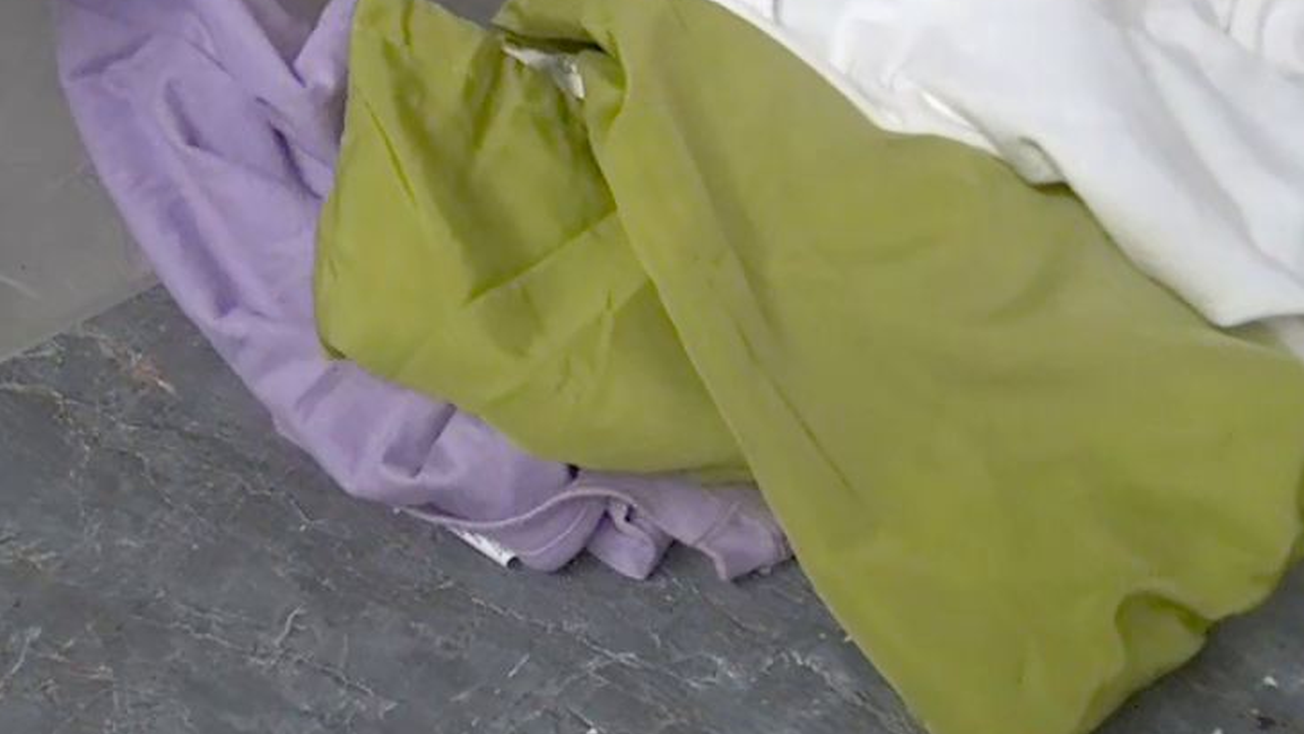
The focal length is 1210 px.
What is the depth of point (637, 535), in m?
0.364
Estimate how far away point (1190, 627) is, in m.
0.285
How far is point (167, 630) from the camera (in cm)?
38.1
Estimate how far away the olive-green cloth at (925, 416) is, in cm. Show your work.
Real span ≈ 25.8 cm
Endpoints: (332, 193), (1299, 557)
Span in the image = √((1299 − 332)² + (557 − 193)²) = 1033 px
Distance from the camera = focal length × real span ÷ span in the image = 1210 × 25.8 ÷ 1033 = 30.2 cm
